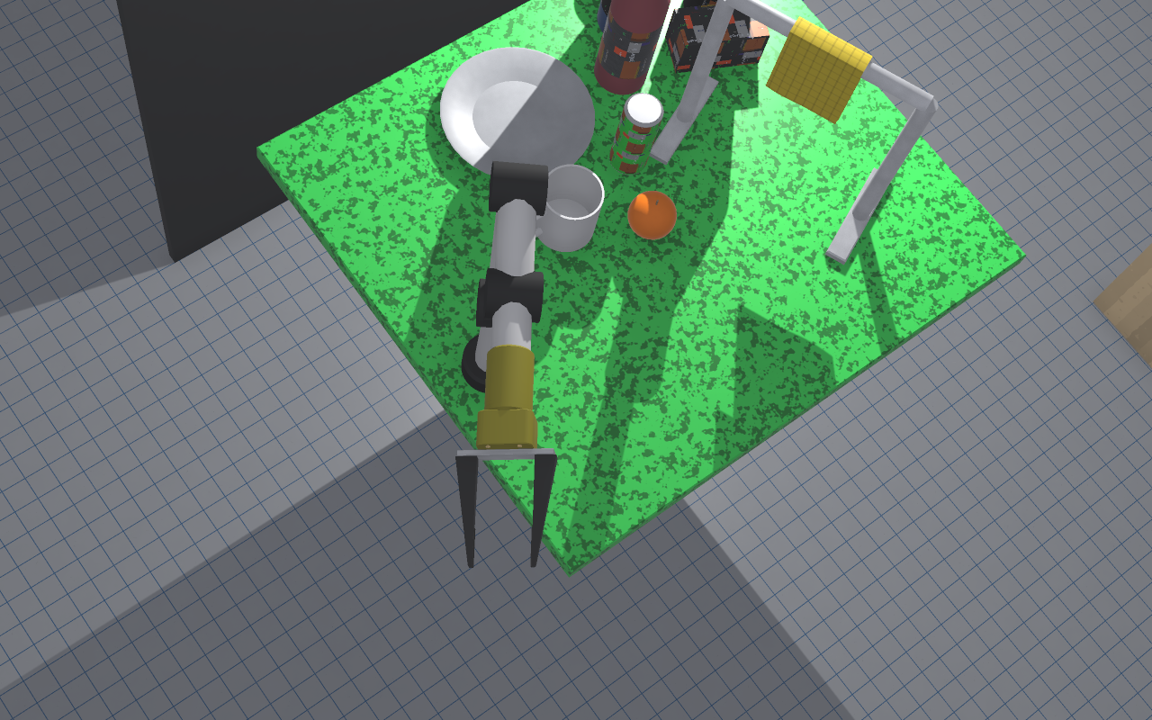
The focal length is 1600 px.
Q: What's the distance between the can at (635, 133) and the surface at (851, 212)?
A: 0.34 metres.
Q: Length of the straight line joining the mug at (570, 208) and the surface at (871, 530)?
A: 1.17 metres.
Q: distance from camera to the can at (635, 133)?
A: 2.12 metres.
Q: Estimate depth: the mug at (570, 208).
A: 2.18 metres.
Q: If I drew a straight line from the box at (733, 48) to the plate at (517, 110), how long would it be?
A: 0.32 metres.
